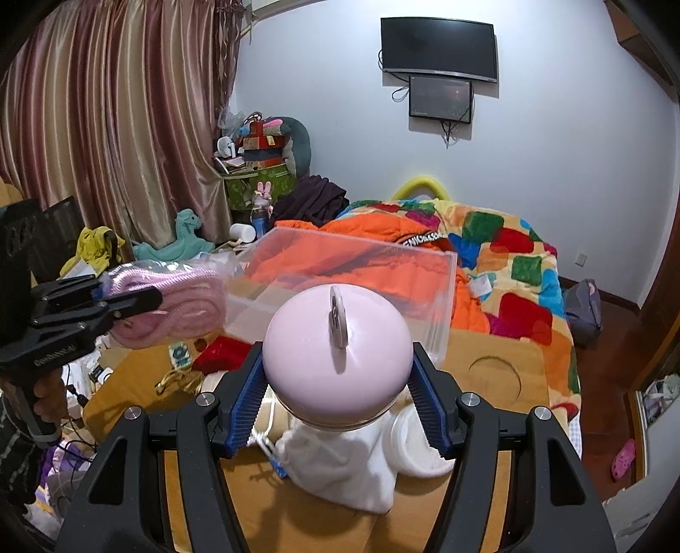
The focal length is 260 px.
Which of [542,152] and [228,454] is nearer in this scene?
[228,454]

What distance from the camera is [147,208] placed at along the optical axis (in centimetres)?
143.1

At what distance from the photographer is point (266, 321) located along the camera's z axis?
246 millimetres

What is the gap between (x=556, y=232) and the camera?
1.313 metres

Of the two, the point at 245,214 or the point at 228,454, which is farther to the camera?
the point at 245,214

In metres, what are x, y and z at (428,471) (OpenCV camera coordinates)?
(0.068, 0.136, 0.144)

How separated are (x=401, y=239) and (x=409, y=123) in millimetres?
1438

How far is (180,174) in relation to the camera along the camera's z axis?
1561 mm

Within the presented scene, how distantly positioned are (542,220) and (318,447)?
1920 mm

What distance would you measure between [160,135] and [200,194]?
579 mm

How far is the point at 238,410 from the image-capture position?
0.073 meters

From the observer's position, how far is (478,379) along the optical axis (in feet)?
0.784

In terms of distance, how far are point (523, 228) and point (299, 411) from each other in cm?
97.0

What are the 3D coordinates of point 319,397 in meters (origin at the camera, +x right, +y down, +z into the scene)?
(-0.005, 0.038, 0.080)

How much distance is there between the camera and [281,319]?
100 millimetres

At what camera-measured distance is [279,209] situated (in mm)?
1120

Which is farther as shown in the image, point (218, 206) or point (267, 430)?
point (218, 206)

